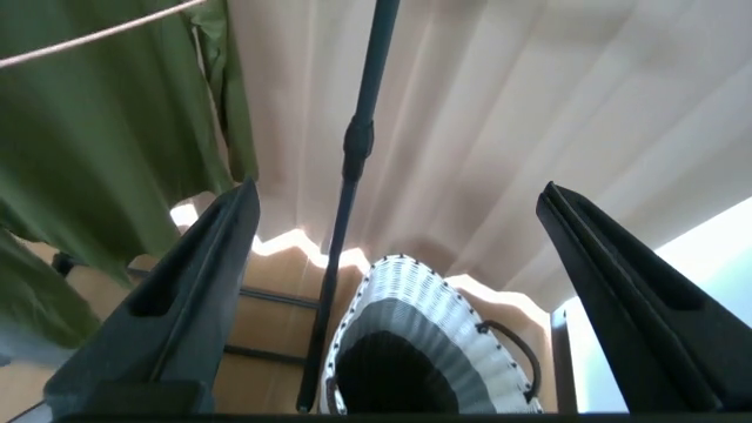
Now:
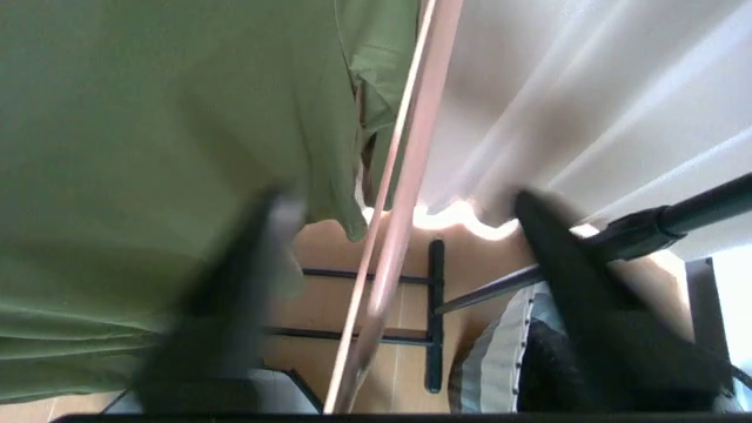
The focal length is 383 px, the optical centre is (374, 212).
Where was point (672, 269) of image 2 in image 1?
[541, 322]
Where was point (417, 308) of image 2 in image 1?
[302, 330]
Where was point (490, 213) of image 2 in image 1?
[379, 247]
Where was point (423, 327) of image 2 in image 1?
[304, 349]
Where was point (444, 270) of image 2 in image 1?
[333, 298]
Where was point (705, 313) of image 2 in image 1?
[564, 359]
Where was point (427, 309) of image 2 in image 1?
[311, 332]
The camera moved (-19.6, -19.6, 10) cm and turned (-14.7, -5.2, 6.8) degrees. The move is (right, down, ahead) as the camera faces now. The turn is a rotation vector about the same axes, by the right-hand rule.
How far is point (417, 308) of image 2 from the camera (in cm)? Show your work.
Match in image 1: (302, 330)
Lens distortion: small
With the camera's turn undone = (302, 330) rotated by (14.7, 5.2, -6.8) degrees = (348, 233)
Disparity in y = 233 - 308 = -75 px
Pixels from centre = 233 - 212 = 21 px
Depth = (focal length * move down - pixels from centre * move ahead) / disparity = (383 * (-19.6) - 21 * 10) / (-75) = (-7506.8 - 210) / (-75) = -7716.8 / (-75) = 102.9 cm
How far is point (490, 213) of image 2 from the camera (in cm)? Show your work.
Match in image 1: (379, 247)
Lens distortion: small
With the camera's turn undone = (379, 247) rotated by (14.7, 5.2, -6.8) degrees = (413, 145)
Disparity in x = 413 - 490 = -77 px
Pixels from centre = 413 - 374 = 39 px
Depth = (focal length * move right - pixels from centre * move ahead) / disparity = (383 * (-19.6) - 39 * 10) / (-77) = (-7506.8 - 390) / (-77) = -7896.8 / (-77) = 102.6 cm
